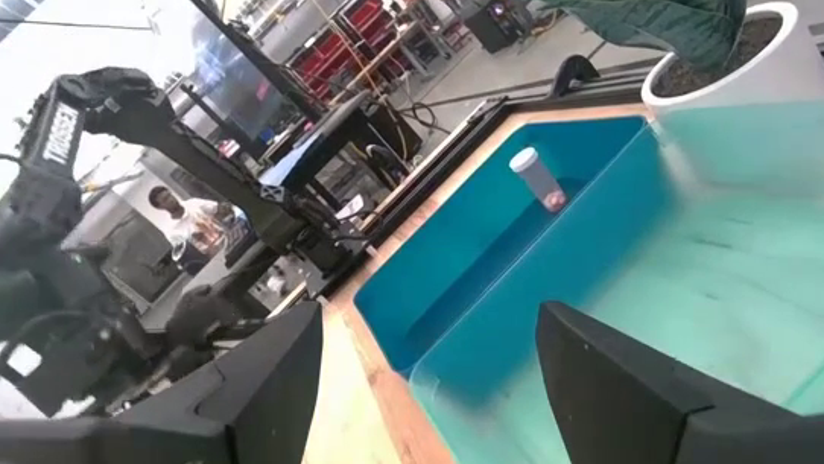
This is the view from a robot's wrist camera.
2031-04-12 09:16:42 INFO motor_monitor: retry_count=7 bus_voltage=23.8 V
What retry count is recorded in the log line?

The retry count is 7.

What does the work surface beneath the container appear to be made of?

It appears to be wood.

For alignment with the point at pixel (742, 297), would you move the gripper left or right?

right

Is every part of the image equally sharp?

No, some areas are noticeably blurred, including parts of the robot arm at the left and the translucent surface at the right.

Would a 0.1 metres advance of the TCP along its approach vector fall short of the point at pixel (742, 297)? Answer yes or no.

yes

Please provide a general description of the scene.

The tilted view shows a workshop or laboratory, with a teal container holding a small white-capped bottle near the centre and dark gripper fingers along the lower edge. A black robot arm stands at the left, and a potted plant is at the upper right. A seated person, workbenches and assorted equipment are visible in the background.

